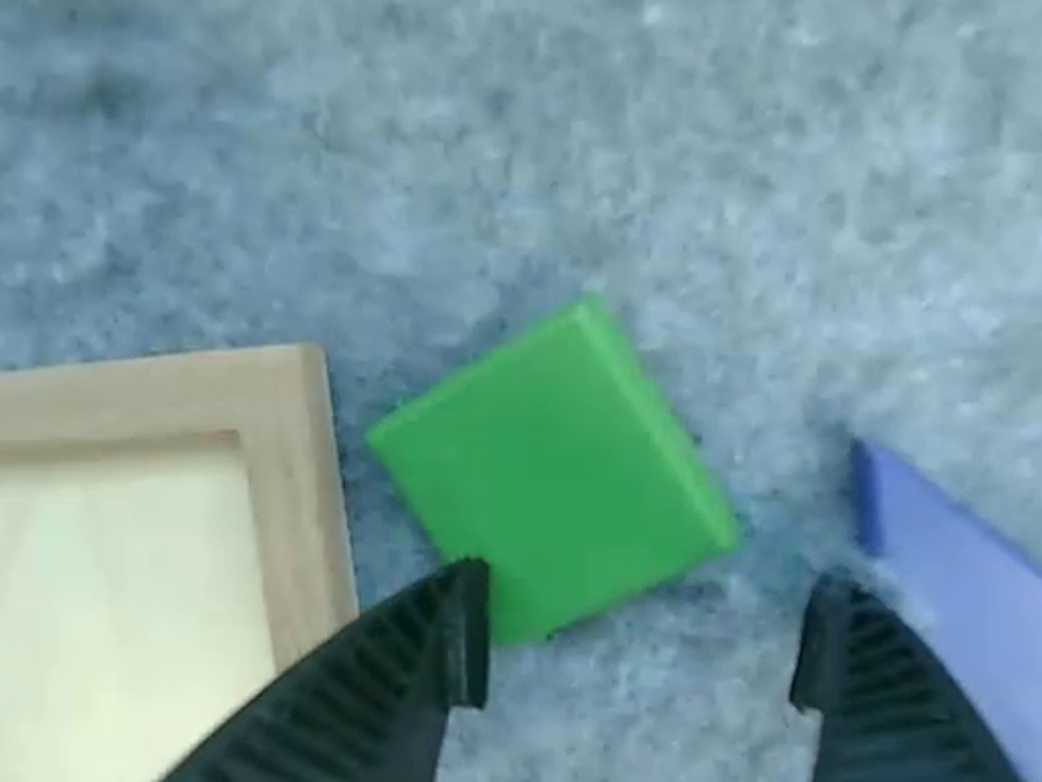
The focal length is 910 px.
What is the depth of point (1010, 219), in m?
0.114
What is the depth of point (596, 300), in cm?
12.0
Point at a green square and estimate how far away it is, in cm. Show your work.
Position in the image: (552, 461)
Opposite edges: (481, 361), (626, 599)
Apparent size = √((626 - 481)² + (599 - 361)²) = 279 px
True size ≈ 3.5 cm
Depth = focal length × true size / apparent size = 910 × 3.5 / 279 = 11.4 cm
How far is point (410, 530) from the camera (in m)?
0.126
